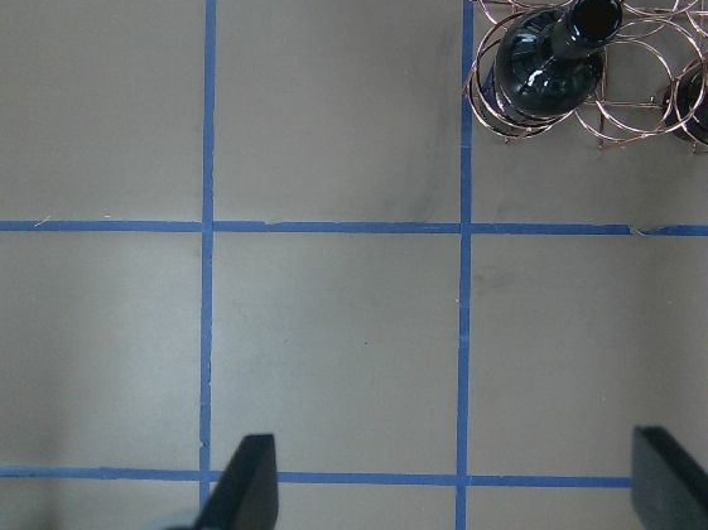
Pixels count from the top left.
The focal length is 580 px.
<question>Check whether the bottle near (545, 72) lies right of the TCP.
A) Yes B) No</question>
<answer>A</answer>
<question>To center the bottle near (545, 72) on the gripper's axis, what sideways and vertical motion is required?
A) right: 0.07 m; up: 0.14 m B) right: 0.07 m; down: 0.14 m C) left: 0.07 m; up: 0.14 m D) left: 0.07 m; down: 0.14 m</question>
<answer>A</answer>
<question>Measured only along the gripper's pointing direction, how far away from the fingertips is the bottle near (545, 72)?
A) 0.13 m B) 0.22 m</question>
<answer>B</answer>
